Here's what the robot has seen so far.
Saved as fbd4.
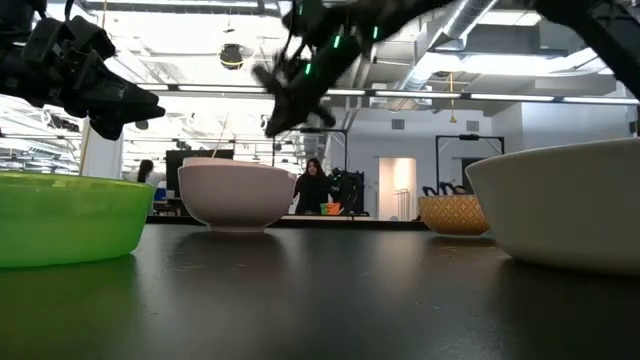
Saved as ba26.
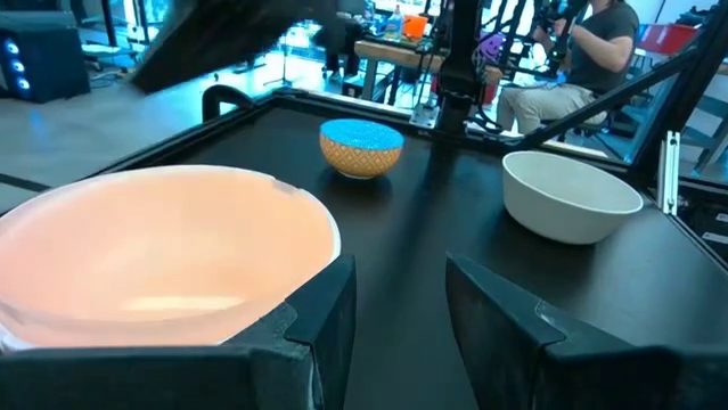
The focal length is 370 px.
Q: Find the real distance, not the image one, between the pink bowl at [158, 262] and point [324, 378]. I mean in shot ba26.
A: 27.8 centimetres.
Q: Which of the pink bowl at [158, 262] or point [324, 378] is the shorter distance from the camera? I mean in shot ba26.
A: Point [324, 378].
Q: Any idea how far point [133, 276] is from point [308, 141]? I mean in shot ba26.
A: 44.1 centimetres.
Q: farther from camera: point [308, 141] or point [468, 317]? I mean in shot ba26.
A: Point [308, 141].
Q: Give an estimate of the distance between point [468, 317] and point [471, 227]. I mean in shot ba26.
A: 43.0 centimetres.
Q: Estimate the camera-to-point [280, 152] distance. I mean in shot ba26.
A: 62.0 centimetres.
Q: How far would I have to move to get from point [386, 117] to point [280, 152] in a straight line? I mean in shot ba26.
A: 32.3 centimetres.
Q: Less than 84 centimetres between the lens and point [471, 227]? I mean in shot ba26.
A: Yes.
